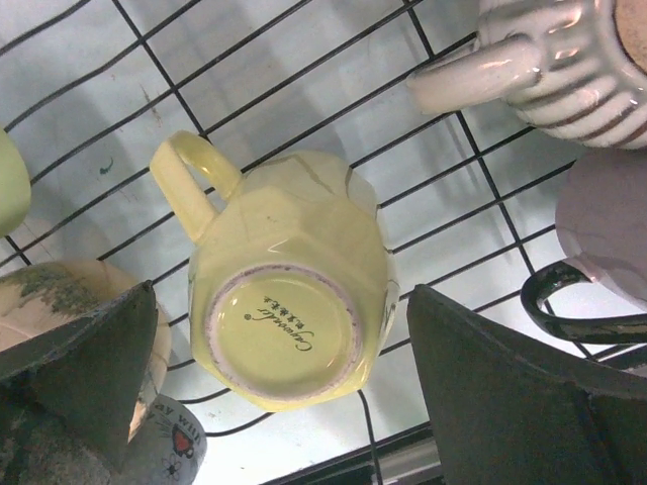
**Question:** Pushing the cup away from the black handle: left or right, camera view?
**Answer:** left

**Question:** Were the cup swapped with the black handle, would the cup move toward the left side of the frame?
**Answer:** no

